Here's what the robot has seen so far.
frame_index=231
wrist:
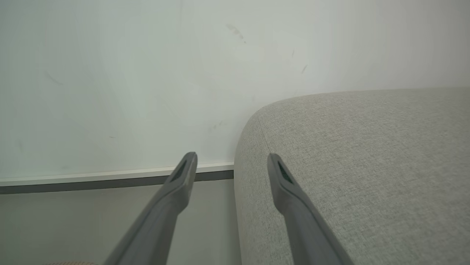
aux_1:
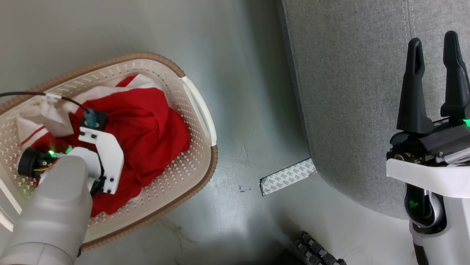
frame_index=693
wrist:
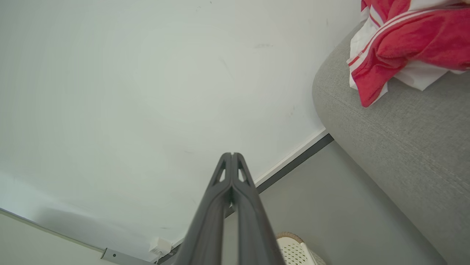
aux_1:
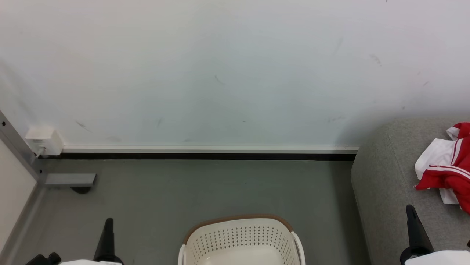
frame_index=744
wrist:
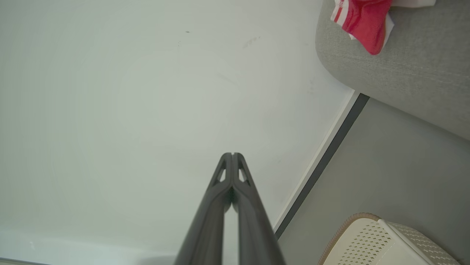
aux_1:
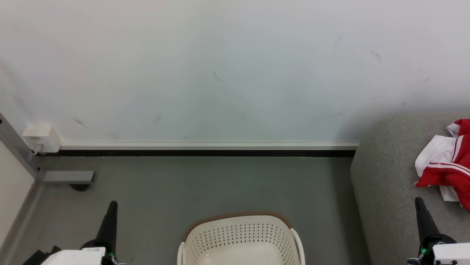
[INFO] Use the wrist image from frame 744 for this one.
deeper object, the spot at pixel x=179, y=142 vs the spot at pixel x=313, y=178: the spot at pixel x=313, y=178
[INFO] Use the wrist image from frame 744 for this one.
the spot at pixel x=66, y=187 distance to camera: 0.56 m
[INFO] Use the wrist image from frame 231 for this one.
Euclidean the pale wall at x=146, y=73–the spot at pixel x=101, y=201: 0.42 m
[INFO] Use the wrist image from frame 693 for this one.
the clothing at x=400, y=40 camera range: 0.15 m
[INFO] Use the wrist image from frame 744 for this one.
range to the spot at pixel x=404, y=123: 0.45 m
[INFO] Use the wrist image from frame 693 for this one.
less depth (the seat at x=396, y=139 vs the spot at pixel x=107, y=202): the seat at x=396, y=139
